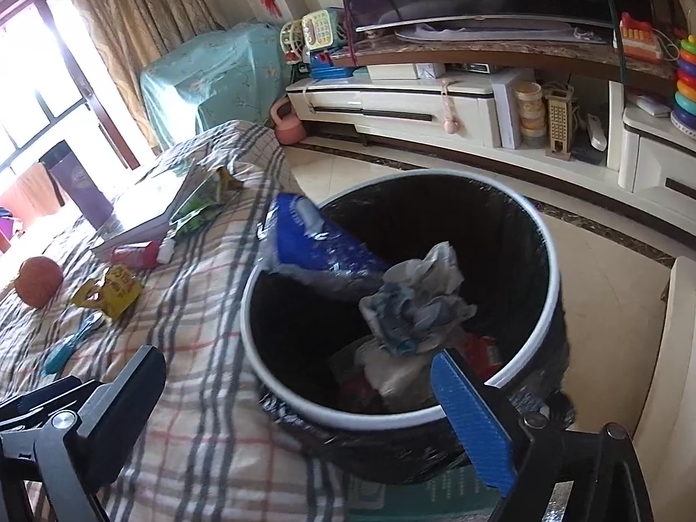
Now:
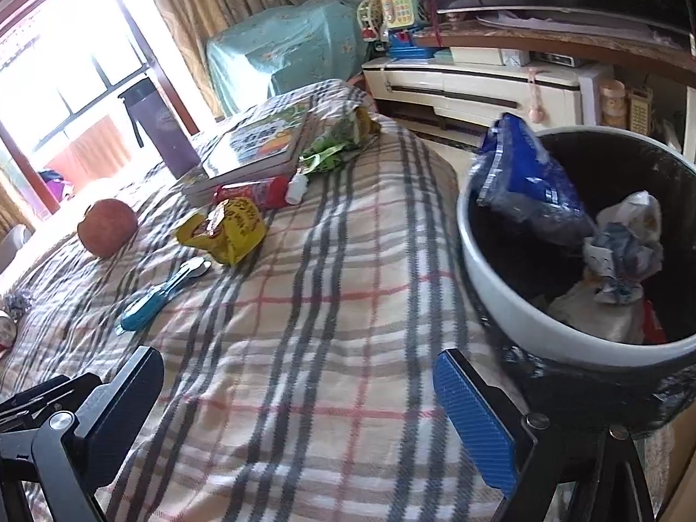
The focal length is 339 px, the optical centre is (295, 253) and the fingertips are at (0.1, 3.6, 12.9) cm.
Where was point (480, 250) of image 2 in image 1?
[252, 318]
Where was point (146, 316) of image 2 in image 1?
[60, 362]
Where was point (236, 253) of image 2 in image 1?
[115, 312]
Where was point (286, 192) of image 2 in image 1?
[157, 255]
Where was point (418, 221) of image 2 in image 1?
[233, 284]
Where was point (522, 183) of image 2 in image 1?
[291, 256]
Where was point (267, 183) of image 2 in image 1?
[144, 246]
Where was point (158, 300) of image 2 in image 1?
[68, 349]
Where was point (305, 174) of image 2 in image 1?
[172, 237]
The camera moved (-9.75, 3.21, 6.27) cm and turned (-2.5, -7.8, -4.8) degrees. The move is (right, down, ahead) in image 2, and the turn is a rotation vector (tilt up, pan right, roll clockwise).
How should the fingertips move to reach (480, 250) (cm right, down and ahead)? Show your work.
Same point in image 1: (252, 318)
Lens distortion: too large to triangulate
Depth by eye ≈ 15.7 cm
Right of the camera ≈ 9.6 cm
Down from the camera ≈ -0.1 cm
From the fingertips = (right, down, depth) − fingertips = (9.6, -0.1, 15.7) − (0.1, 3.6, 12.9) = (9.5, -3.7, 2.8) cm
Between the fingers? no
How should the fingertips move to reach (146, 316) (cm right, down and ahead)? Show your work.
Same point in image 1: (60, 362)
Lens distortion: too large to triangulate
Depth by eye ≈ 26.2 cm
Right of the camera ≈ -12.6 cm
Down from the camera ≈ 5.3 cm
From the fingertips = (right, down, depth) − fingertips = (-12.6, 5.3, 26.2) − (0.1, 3.6, 12.9) = (-12.7, 1.7, 13.3) cm
Between the fingers? no
